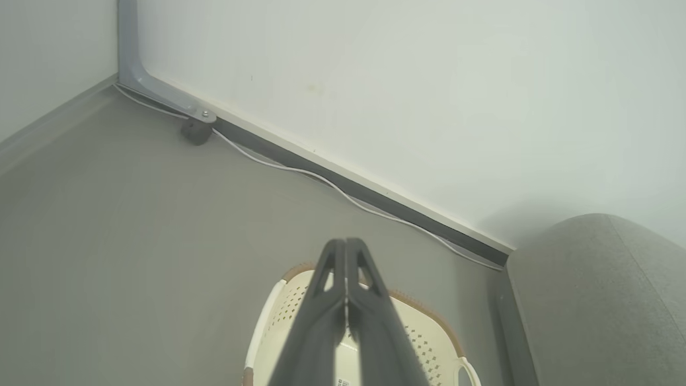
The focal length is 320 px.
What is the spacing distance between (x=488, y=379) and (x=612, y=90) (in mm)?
610

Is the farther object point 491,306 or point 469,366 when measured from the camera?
point 491,306

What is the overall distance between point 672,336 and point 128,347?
74.4 centimetres

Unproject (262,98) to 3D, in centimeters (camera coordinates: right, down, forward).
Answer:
(-17.4, -20.7, 72.9)

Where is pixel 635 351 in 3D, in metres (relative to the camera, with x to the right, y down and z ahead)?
(0.412, 0.222, 0.401)

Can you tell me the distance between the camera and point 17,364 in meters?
0.357

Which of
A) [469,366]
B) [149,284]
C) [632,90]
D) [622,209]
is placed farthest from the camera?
[622,209]

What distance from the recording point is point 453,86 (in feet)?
2.096

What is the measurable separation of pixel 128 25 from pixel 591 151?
0.958 metres

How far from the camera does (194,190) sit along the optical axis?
65.3 centimetres

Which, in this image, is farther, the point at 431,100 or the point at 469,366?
the point at 431,100

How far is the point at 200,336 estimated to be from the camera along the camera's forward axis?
0.463m

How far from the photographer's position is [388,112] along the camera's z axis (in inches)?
27.41

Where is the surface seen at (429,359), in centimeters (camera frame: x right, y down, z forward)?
(13.5, 26.0, 47.1)

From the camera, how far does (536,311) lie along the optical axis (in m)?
0.577

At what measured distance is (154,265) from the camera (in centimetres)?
51.3

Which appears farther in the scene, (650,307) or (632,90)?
(632,90)

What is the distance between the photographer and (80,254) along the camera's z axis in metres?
0.481

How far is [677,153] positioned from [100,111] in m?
1.215

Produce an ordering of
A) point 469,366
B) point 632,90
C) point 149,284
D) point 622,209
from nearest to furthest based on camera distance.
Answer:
point 469,366 → point 149,284 → point 632,90 → point 622,209

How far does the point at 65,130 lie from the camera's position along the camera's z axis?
2.045ft

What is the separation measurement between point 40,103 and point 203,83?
0.293 metres

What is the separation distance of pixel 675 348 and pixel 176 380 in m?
0.672
